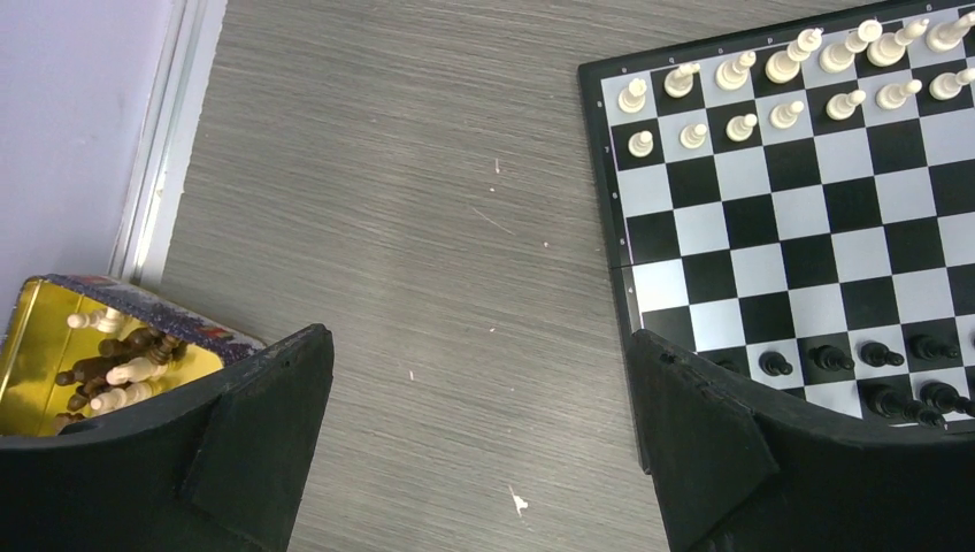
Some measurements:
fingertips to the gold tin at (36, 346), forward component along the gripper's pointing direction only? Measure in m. About 0.122 metres along the axis.
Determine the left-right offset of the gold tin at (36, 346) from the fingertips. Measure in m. Best guess: 0.347 metres to the left.
